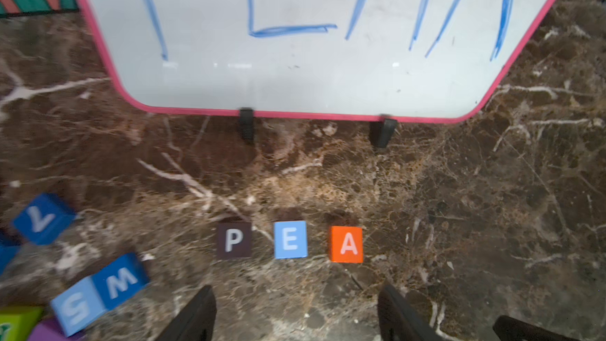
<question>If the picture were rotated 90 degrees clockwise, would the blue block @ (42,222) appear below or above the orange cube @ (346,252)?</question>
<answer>above</answer>
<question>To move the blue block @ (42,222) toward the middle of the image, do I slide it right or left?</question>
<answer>right</answer>
